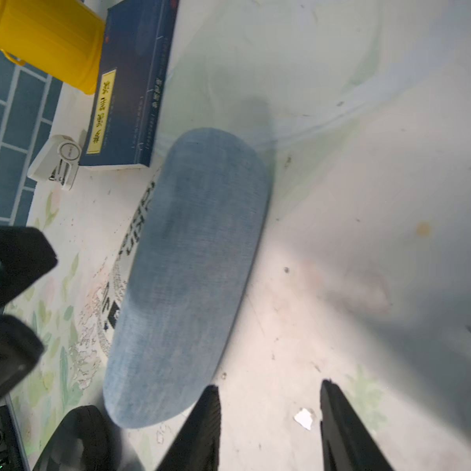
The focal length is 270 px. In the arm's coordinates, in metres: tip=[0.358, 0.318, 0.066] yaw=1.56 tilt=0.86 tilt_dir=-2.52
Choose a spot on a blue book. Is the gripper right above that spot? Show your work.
Blue book: pixel (133, 81)
Where the gripper would land: (327, 366)
Error right in the picture ≈ -0.197 m
Error up in the picture ≈ 0.240 m
Picture right, in the arm's axes = (cos(yaw), sin(yaw)) = (cos(1.56), sin(1.56)) = (0.011, 1.000)
Picture up, in the arm's axes = (-sin(yaw), cos(yaw)) = (-1.000, 0.011)
Move = error right × picture right + error up × picture up = -0.197 × (0.011, 1.000) + 0.240 × (-1.000, 0.011) = (-0.242, -0.194) m
Goal = tip + move = (0.358, 0.318) + (-0.242, -0.194) = (0.116, 0.124) m
Length of the move = √((-0.242)² + (-0.194)²) = 0.310 m
Lined up (within 0.02 m)? 0.310 ≥ 0.02, so no
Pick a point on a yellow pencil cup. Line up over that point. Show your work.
Yellow pencil cup: pixel (44, 36)
Where the gripper would land: (327, 366)
Error right in the picture ≈ -0.285 m
Error up in the picture ≈ 0.294 m
Picture right, in the arm's axes = (cos(yaw), sin(yaw)) = (cos(1.56), sin(1.56)) = (0.011, 1.000)
Picture up, in the arm's axes = (-sin(yaw), cos(yaw)) = (-1.000, 0.011)
Move = error right × picture right + error up × picture up = -0.285 × (0.011, 1.000) + 0.294 × (-1.000, 0.011) = (-0.297, -0.282) m
Goal = tip + move = (0.358, 0.318) + (-0.297, -0.282) = (0.061, 0.036) m
Length of the move = √((-0.297)² + (-0.282)²) = 0.410 m
Lined up before moving (within 0.02 m)? 0.410 ≥ 0.02, so no
